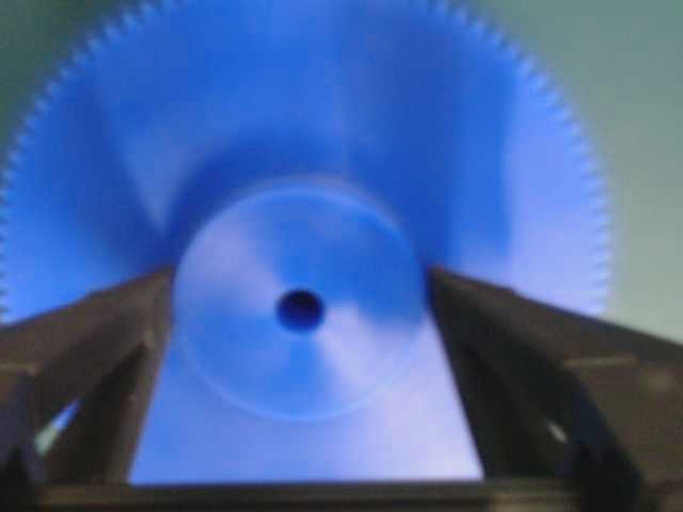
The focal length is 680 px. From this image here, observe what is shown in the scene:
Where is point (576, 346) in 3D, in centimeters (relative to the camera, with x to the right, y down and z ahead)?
(3.8, 1.5, 10.5)

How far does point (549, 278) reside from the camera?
175mm

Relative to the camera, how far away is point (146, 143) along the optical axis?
16.1 cm

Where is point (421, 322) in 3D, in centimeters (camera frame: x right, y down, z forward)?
(2.3, 1.8, 16.8)

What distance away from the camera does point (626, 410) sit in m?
0.087

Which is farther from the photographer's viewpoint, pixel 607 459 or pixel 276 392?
pixel 276 392

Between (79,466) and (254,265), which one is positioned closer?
(79,466)

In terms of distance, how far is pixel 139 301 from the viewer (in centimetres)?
13.4

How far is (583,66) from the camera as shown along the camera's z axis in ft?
0.544

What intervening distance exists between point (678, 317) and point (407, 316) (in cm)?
8.3

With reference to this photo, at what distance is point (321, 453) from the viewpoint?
0.187 meters

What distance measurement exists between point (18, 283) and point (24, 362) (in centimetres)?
7.9

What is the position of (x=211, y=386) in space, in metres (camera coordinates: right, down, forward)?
(-0.029, 0.034, 0.171)

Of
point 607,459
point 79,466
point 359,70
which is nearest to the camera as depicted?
point 607,459

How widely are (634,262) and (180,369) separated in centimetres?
12.5

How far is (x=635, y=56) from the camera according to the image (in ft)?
0.542

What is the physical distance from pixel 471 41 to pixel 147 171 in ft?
0.268

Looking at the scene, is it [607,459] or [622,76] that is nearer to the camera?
[607,459]

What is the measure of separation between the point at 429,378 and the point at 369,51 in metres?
0.085

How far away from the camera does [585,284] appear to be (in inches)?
6.98

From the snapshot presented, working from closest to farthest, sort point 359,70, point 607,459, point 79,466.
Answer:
1. point 607,459
2. point 79,466
3. point 359,70

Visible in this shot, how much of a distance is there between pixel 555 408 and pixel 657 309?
111 millimetres

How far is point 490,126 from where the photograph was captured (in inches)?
6.36
